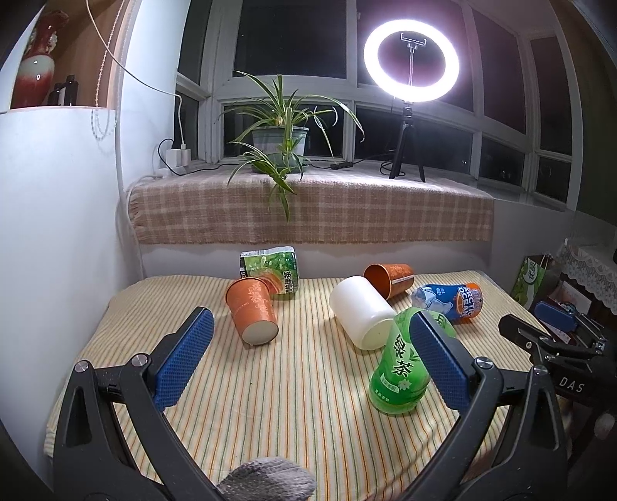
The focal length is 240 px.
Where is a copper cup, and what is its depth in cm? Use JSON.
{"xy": [390, 279], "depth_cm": 38.0}
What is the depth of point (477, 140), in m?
1.15
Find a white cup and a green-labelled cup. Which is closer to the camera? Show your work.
White cup: pixel (362, 317), depth ~ 28.9 cm
Green-labelled cup: pixel (269, 271), depth ~ 38.6 cm
Depths: 28.9 < 38.6
Closer to the camera: white cup
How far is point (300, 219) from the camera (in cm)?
48.2
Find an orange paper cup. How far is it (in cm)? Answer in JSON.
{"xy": [253, 315], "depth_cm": 29.4}
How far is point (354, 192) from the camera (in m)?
0.47
